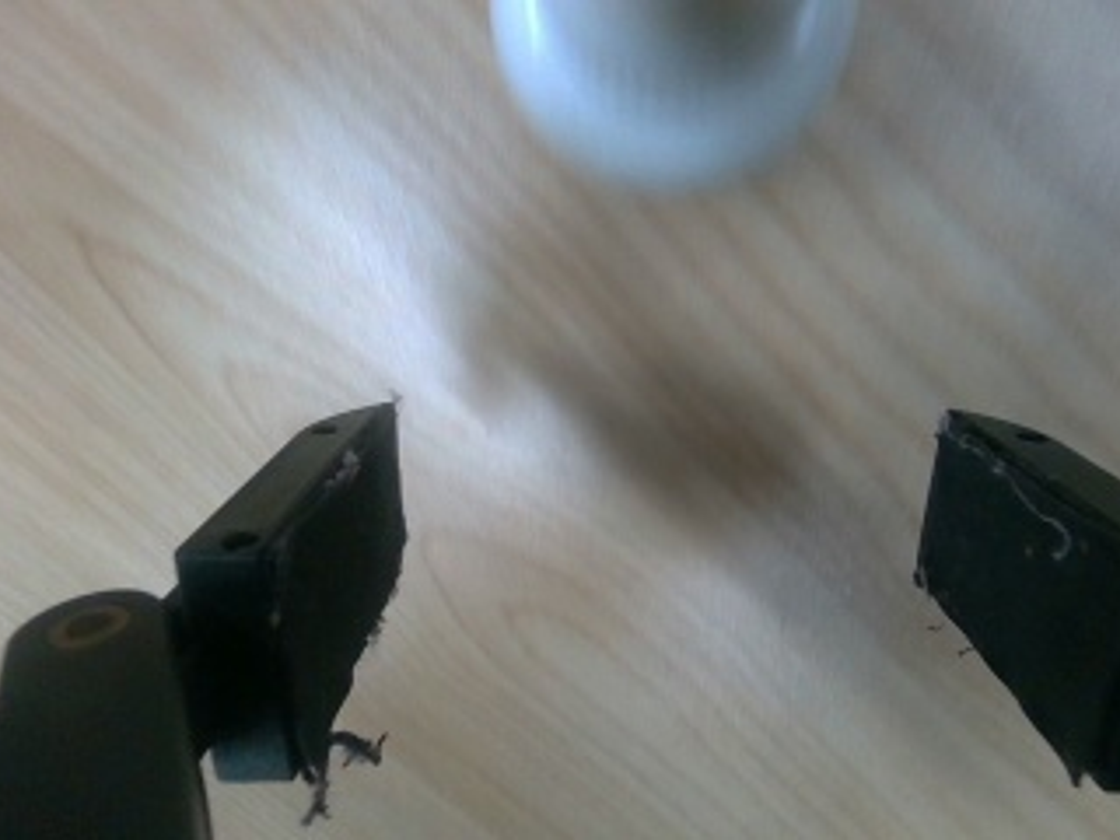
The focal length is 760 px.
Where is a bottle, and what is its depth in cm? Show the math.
Position in the image: (673, 82)
Edges: (512, 94), (827, 94)
Apparent size = 827 − 512 = 315 px
Real size ≈ 4.5 cm
Distance from the camera = focal length × real size ÷ apparent size = 760 × 4.5 ÷ 315 = 10.9 cm
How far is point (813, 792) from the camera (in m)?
0.153
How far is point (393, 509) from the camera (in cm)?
10.3
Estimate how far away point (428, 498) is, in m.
0.136
